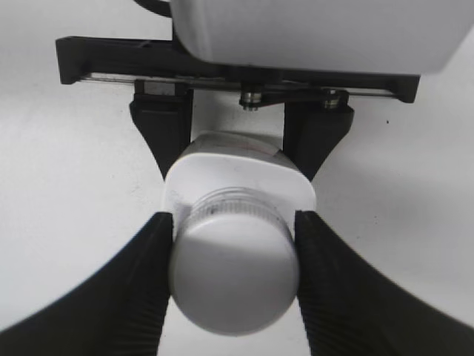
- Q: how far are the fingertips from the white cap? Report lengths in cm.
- 2 cm.
